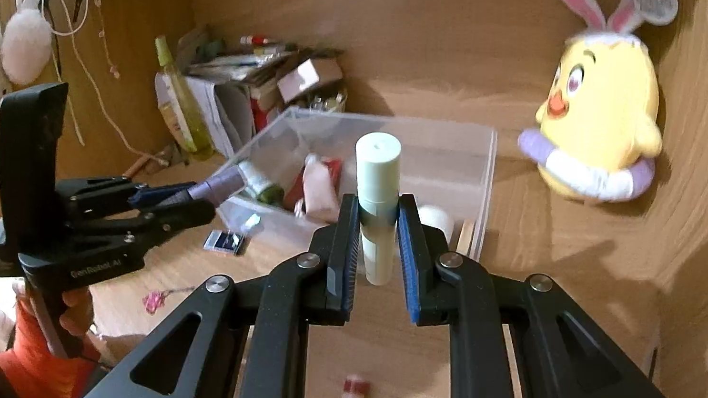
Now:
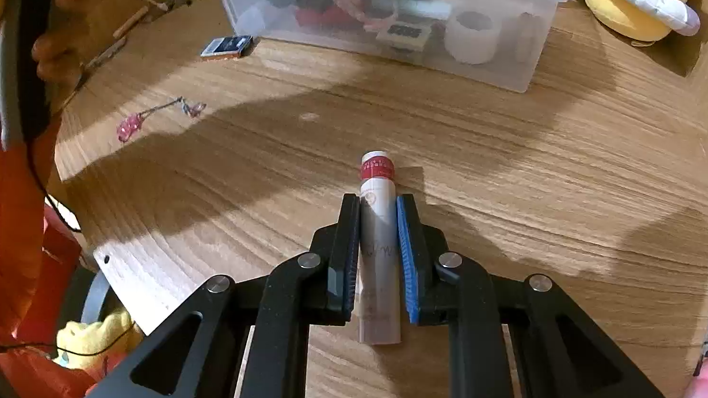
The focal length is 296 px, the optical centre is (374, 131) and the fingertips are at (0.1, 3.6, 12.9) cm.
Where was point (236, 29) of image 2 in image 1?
[229, 228]
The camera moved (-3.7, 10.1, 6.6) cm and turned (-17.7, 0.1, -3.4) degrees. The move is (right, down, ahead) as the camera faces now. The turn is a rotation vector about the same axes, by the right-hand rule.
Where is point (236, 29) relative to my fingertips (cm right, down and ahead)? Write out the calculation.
Match in image 1: (229, 228)
Lens distortion: too large to triangulate
Depth ≈ 24.5 cm
Right of the camera ≈ -13.1 cm
Down from the camera ≈ -9.6 cm
From the fingertips = (right, down, depth) - fingertips = (-13.1, -9.6, 24.5) - (0.1, 3.6, 12.9) = (-13.2, -13.2, 11.6) cm
Between the fingers? no
